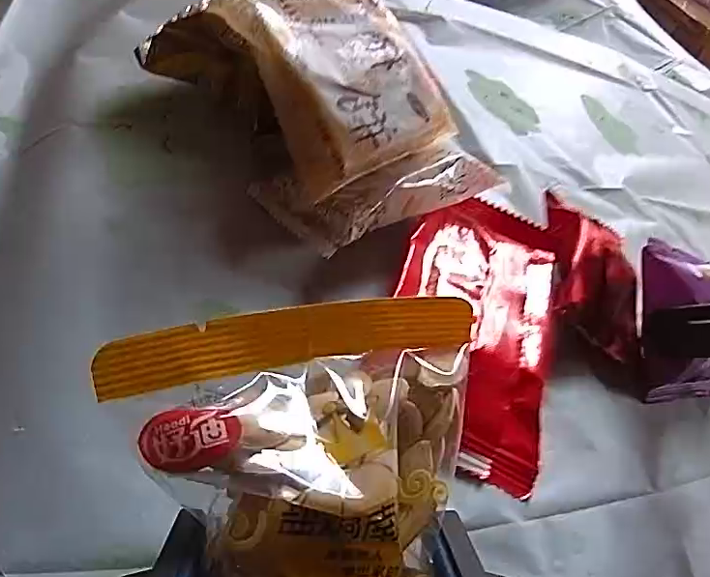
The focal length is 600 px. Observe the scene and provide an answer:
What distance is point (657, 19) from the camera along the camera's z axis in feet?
2.945

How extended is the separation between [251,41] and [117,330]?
0.104 m

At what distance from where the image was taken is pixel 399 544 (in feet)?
0.316

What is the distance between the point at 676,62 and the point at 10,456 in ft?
2.685

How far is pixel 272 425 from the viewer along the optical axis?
100 mm

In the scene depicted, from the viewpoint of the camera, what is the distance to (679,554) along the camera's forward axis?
0.527 feet

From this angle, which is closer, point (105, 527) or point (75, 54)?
point (105, 527)

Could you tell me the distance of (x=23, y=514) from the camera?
0.116 metres

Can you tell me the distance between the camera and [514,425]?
0.166m

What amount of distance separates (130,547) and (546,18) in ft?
2.987

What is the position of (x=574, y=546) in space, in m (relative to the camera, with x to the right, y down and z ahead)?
(0.065, 0.073, 0.153)

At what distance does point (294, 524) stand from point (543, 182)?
237 millimetres

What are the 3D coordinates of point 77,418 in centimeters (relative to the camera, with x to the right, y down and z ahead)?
(-7.0, 3.2, 13.6)

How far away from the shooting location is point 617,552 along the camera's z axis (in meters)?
0.155

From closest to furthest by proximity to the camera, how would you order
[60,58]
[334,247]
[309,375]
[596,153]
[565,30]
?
[309,375] → [334,247] → [60,58] → [596,153] → [565,30]

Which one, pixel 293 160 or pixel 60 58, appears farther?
pixel 60 58

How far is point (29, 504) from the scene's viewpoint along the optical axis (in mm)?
118

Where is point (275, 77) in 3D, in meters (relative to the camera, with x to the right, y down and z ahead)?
(-0.025, -0.070, 0.185)

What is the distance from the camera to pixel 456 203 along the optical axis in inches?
8.71

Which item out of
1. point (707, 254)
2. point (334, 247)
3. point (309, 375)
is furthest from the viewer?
point (707, 254)

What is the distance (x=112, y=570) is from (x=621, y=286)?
193 millimetres

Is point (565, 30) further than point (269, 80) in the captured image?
Yes

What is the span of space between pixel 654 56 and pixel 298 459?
79.6cm
